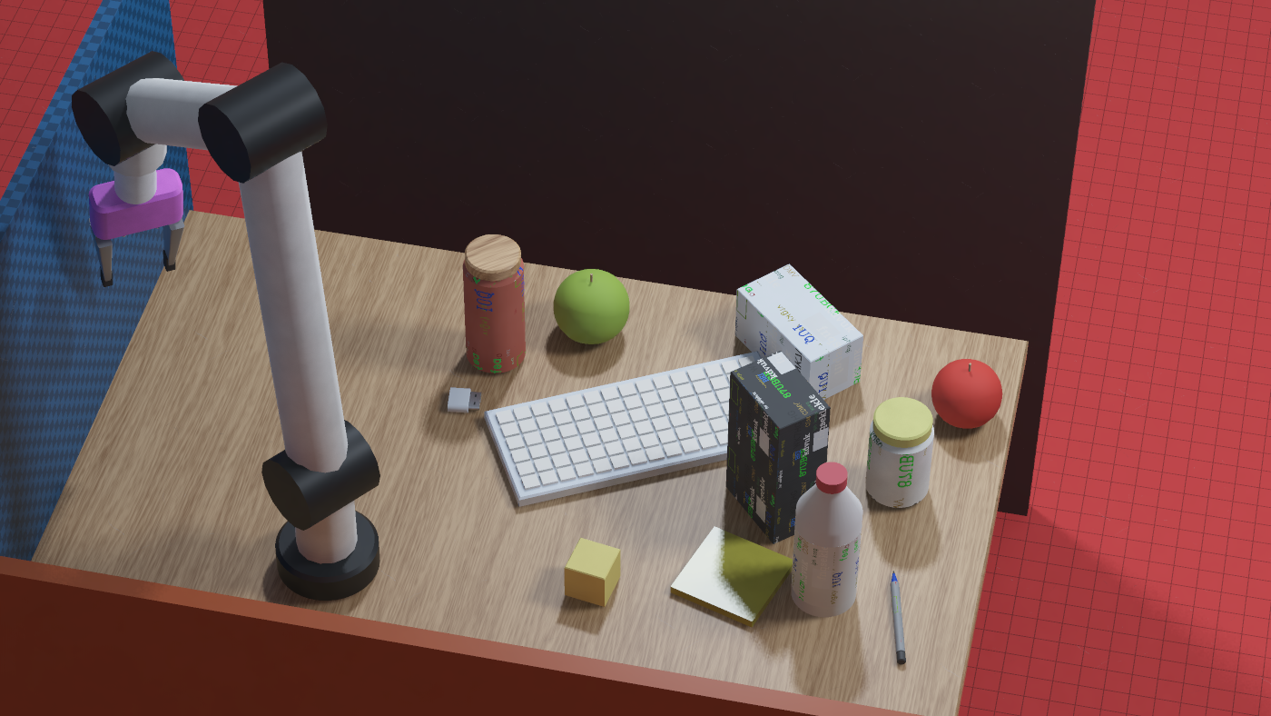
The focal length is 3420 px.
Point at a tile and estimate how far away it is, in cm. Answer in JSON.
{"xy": [733, 576], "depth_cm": 340.4}
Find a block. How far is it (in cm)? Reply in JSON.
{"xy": [592, 571], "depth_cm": 336.2}
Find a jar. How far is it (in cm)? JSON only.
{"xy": [494, 303], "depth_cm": 353.1}
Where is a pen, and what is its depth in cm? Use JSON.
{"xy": [898, 621], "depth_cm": 336.5}
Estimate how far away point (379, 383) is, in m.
3.60
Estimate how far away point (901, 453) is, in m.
3.42
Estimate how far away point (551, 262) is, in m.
4.22
